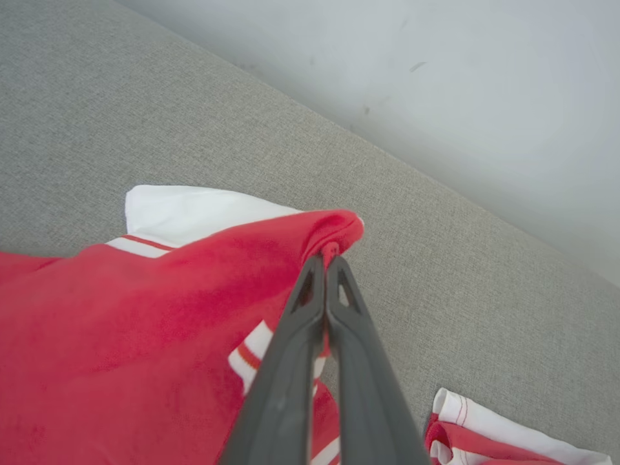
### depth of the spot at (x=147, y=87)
Maybe 0.26 m.

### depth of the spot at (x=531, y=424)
Maybe 0.22 m.

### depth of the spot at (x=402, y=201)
Maybe 0.27 m.

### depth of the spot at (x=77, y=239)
Maybe 0.20 m.

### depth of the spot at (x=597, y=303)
Maybe 0.28 m.

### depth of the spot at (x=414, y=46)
Maybe 0.30 m.

